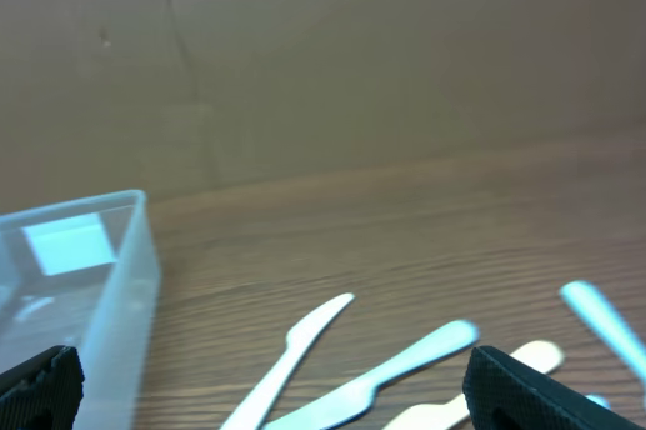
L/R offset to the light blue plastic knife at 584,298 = Right: 25 centimeters.
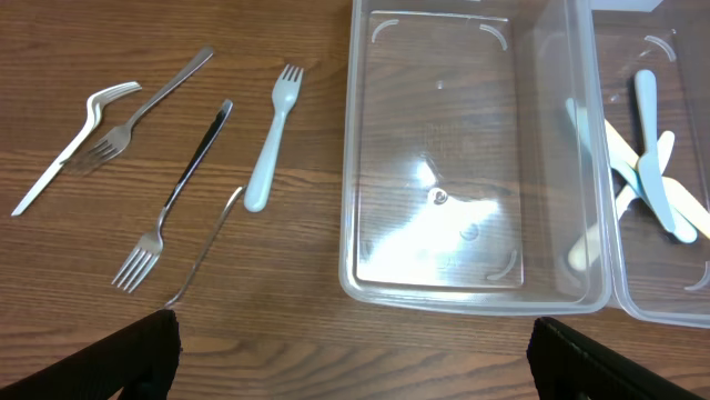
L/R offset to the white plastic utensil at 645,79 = Right: 30 centimeters.
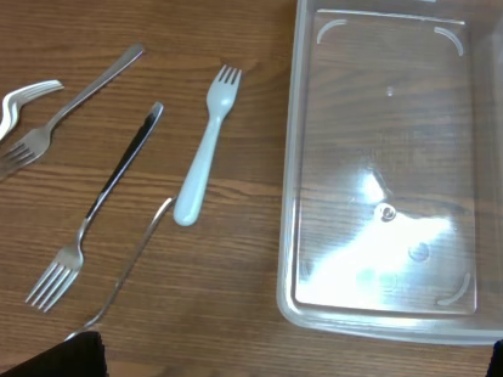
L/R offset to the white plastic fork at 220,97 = Left: 7 centimeters.
